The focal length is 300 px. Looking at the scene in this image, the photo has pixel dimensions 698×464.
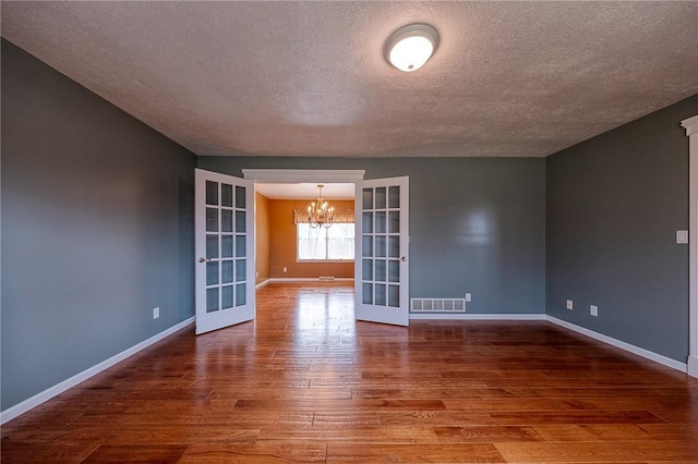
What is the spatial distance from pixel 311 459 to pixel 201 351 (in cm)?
203

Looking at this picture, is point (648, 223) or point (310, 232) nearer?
point (648, 223)

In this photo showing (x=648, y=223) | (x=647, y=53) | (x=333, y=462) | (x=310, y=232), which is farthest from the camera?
(x=310, y=232)

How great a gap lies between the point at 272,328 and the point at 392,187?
2487 mm

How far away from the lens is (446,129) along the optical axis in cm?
333

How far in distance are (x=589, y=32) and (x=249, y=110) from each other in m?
2.56

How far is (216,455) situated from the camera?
1.65m

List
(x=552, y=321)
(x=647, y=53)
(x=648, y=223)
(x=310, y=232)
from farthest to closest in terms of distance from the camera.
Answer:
1. (x=310, y=232)
2. (x=552, y=321)
3. (x=648, y=223)
4. (x=647, y=53)

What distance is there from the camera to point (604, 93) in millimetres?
2496

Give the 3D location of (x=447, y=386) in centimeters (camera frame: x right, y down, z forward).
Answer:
(79, 123, 241)

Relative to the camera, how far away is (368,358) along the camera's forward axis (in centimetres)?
295

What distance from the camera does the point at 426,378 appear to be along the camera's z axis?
254cm

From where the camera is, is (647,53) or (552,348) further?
(552,348)

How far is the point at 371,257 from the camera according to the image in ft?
14.4

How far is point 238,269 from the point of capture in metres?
4.23

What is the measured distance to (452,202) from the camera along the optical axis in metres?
4.49

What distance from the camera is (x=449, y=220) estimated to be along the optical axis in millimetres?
4484

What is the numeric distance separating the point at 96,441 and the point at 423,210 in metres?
4.07

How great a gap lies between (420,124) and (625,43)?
1.64 meters

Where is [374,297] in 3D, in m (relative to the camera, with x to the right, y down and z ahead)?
(0.37, 0.95, 4.34)

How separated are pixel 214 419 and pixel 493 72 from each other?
307 cm

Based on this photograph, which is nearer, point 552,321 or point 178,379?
point 178,379

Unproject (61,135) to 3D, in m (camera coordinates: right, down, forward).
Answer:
(-2.16, -0.72, 2.27)
